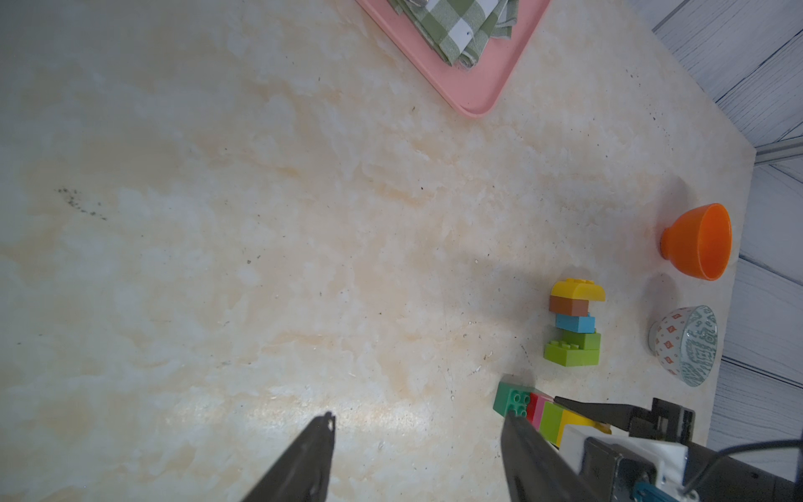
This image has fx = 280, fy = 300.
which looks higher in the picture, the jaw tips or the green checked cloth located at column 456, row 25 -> The green checked cloth located at column 456, row 25
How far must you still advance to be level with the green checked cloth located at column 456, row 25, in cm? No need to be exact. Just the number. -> 27
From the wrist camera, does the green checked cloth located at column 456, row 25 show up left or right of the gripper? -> right
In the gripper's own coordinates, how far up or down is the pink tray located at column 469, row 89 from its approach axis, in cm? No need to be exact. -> up 11
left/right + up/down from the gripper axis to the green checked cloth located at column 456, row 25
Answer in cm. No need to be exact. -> right 4, up 16
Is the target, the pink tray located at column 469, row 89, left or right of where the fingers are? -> right
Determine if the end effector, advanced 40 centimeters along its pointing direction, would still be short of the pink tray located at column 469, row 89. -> No
